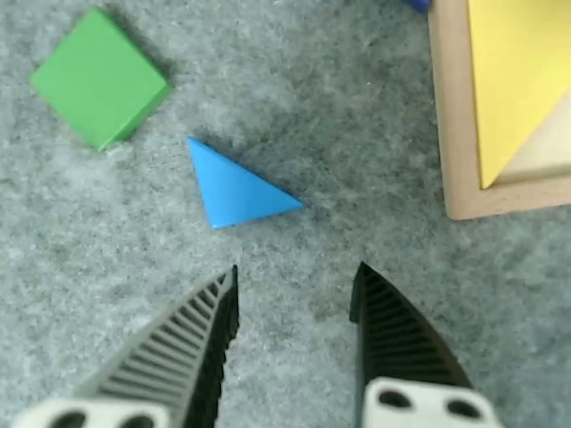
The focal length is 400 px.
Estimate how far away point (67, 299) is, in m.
0.16
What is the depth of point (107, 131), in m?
0.14
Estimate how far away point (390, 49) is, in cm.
13.9
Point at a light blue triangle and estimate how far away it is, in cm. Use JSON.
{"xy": [235, 191], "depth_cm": 14.2}
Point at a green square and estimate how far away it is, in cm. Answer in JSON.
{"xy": [99, 76], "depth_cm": 13.5}
